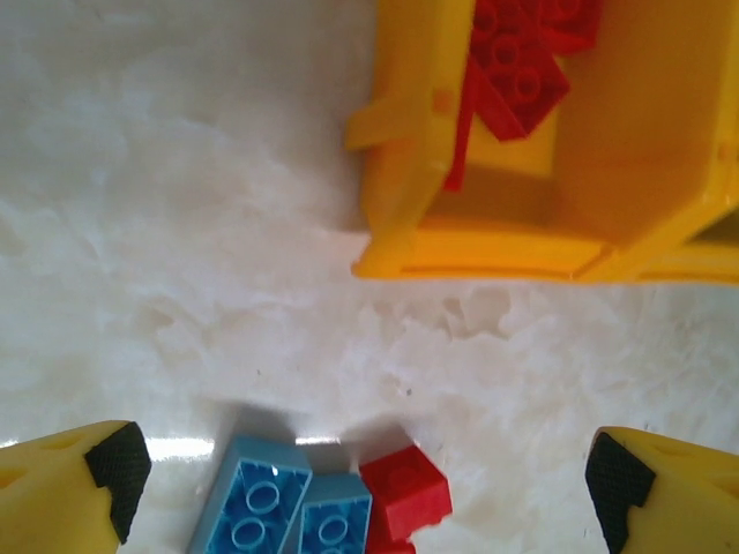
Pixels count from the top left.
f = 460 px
Question: Not the pixel distance, the real one: how far is the blue plastic brick at <262, 479> from the small red plastic brick at <411, 499>? [cm]
Answer: 6.5 cm

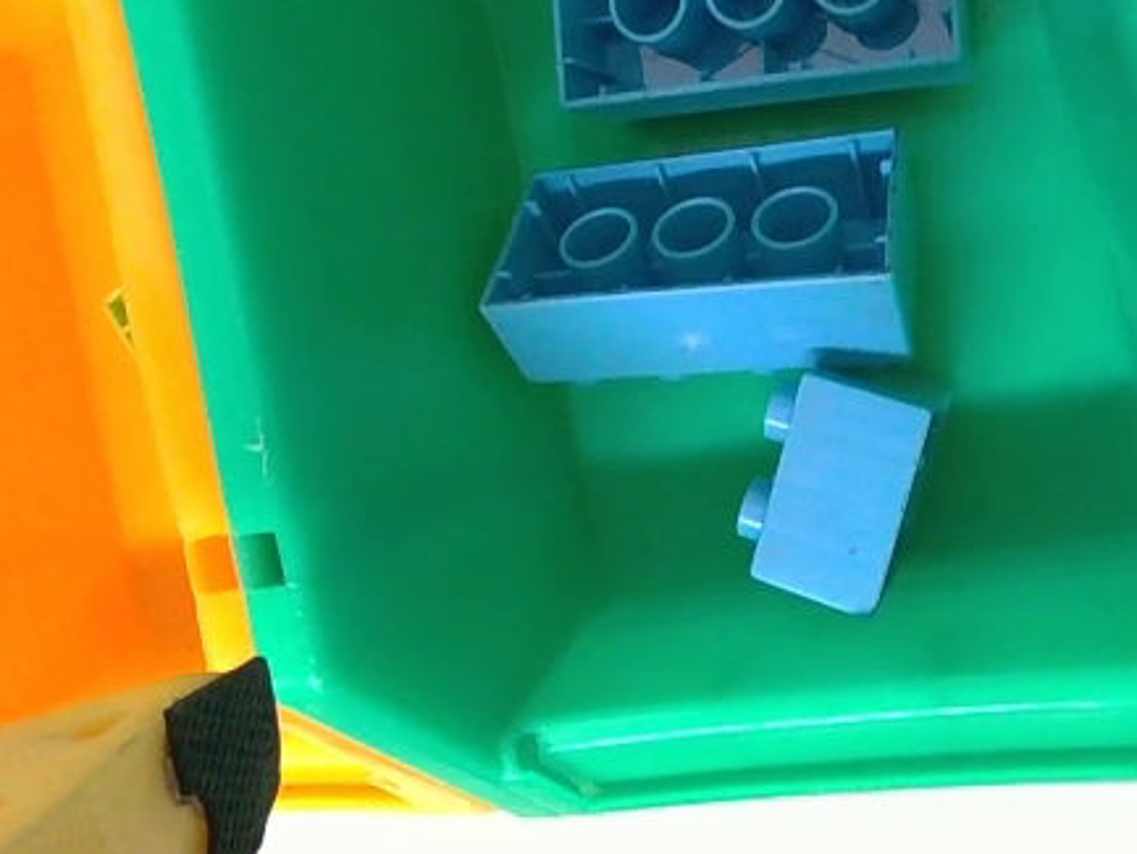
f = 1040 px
Question: Not the pixel distance, the real one: how far is the blue brick at <820, 526> from the green container at <500, 587>? [cm]
Answer: 5.1 cm

